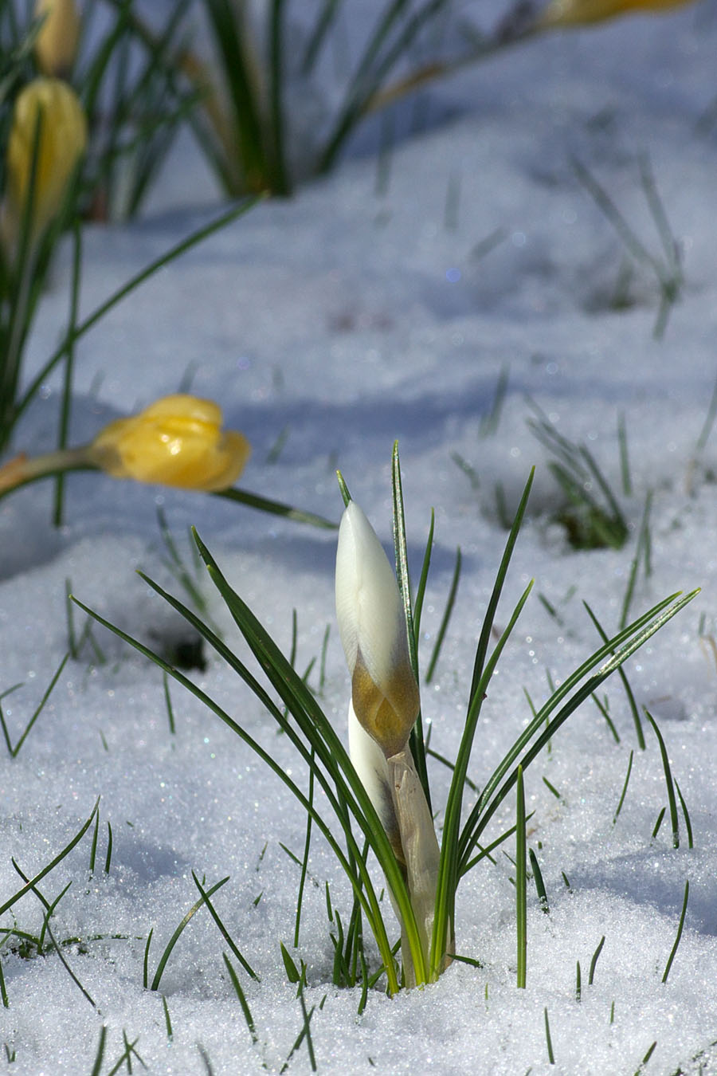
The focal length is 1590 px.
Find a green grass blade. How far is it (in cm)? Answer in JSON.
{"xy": [323, 751], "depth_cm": 26.4}
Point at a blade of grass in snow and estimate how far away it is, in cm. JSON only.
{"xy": [465, 750], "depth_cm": 26.5}
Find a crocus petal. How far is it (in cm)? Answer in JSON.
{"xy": [374, 635], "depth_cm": 24.8}
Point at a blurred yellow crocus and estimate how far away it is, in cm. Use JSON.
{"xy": [172, 445], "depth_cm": 35.6}
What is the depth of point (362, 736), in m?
0.26
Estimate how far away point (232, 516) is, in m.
0.46
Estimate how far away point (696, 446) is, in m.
0.47
